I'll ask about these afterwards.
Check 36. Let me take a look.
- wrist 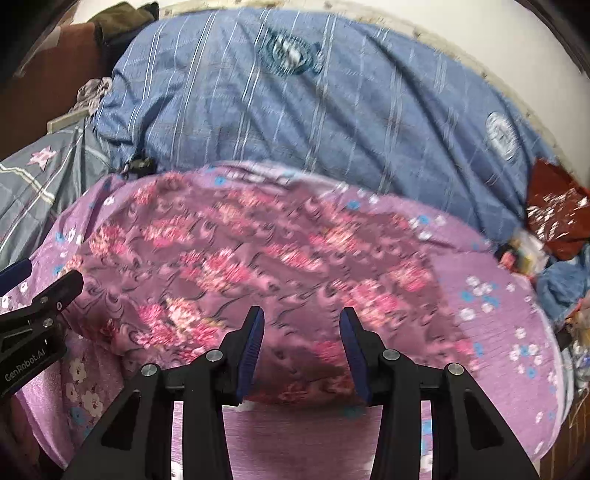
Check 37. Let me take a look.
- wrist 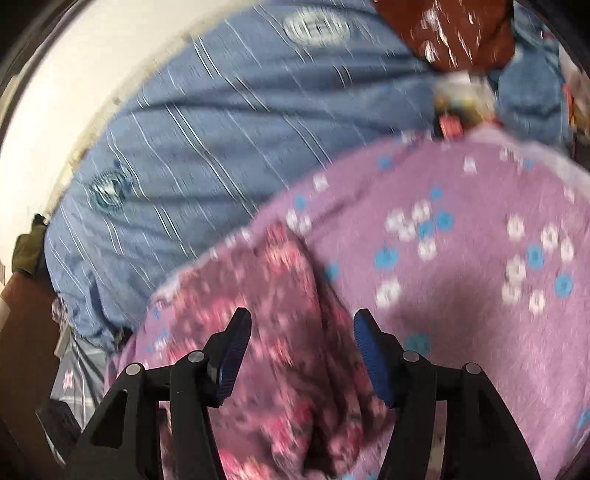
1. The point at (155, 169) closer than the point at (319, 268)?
nope
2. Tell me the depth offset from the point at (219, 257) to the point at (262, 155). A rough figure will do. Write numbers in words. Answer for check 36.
one hundred seventy-two millimetres
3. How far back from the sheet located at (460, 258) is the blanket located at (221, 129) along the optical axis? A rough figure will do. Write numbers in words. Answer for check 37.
one hundred sixty-two millimetres
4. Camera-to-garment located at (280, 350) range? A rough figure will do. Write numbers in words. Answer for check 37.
one hundred fifty-nine millimetres
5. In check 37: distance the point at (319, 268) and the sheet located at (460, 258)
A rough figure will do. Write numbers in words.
one hundred fifty millimetres
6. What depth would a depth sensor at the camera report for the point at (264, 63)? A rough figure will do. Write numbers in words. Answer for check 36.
three hundred eighteen millimetres
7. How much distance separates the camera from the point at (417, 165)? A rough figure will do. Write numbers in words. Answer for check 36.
three hundred seventy-eight millimetres
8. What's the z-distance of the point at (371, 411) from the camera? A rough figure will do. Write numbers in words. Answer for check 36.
one hundred forty-six millimetres
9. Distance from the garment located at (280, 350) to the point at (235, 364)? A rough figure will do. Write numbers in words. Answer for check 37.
eighty-one millimetres
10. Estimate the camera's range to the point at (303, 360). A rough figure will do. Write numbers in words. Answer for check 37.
one hundred forty-five millimetres
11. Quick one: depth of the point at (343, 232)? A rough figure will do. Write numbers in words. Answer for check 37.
two hundred sixty-six millimetres
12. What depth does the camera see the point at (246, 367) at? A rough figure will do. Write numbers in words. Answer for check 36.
seventy-eight millimetres
